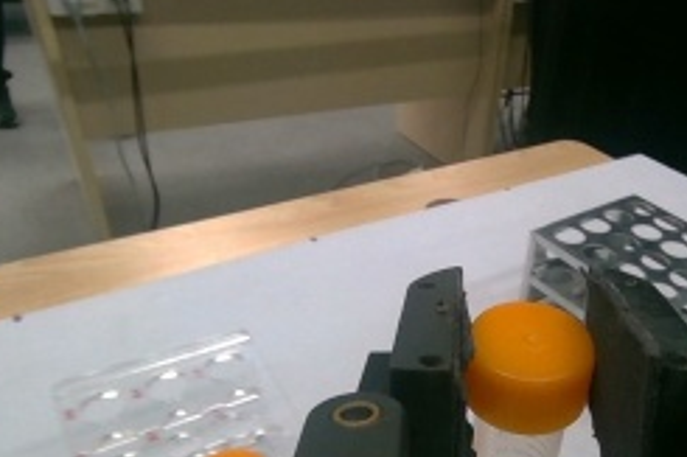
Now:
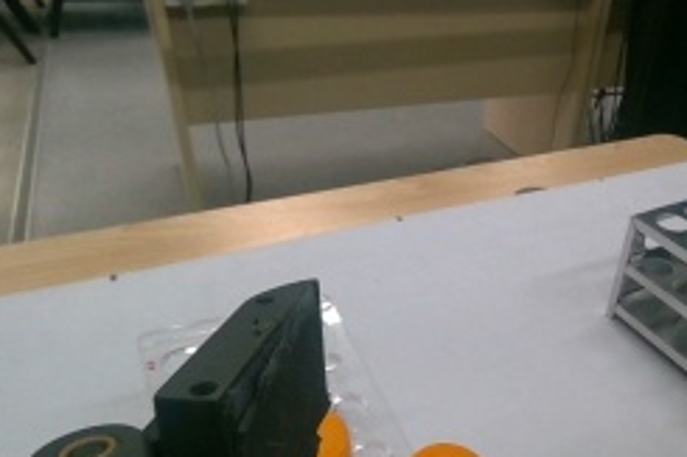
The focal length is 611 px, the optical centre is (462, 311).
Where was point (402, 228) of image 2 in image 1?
[317, 249]
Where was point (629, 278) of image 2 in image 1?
[533, 288]
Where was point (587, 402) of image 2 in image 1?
hidden
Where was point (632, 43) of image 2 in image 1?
[535, 46]
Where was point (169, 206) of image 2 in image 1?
[69, 224]
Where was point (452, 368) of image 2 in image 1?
hidden
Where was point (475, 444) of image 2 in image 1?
out of view
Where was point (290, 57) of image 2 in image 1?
[191, 66]
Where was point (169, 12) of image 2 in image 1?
[55, 22]
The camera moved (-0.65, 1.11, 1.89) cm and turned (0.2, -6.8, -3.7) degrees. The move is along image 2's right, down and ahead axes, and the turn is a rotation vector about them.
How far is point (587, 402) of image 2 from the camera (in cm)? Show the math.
Same point in image 1: hidden, so can't triangulate
Depth by eye ≈ 32.9 cm
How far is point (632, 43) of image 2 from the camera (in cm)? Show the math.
Same point in image 1: (535, 46)
Lens distortion: small
With the camera's turn undone = (535, 46) rotated by (-0.2, 6.8, 3.7) degrees = (627, 50)
Parallax in y = 50 − 43 = 7 px, too small to triangulate
Depth by eye ≈ 144.5 cm
